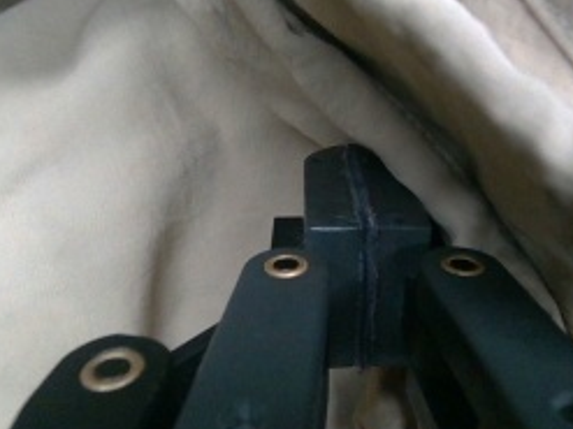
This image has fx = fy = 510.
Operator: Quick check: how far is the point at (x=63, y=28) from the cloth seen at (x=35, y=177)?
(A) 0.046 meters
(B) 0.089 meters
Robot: (A)
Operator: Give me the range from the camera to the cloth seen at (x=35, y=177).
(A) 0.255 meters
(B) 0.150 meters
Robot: (B)
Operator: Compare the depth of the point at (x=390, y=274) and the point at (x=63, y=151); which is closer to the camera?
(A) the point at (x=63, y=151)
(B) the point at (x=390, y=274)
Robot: (B)
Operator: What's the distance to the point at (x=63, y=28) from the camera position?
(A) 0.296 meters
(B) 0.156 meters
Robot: (B)
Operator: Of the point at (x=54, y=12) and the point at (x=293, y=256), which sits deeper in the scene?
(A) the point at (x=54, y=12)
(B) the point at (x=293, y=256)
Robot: (A)
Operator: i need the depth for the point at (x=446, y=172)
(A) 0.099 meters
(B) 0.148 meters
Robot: (A)
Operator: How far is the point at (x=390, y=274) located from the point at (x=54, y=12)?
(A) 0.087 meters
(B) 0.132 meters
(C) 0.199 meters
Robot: (B)
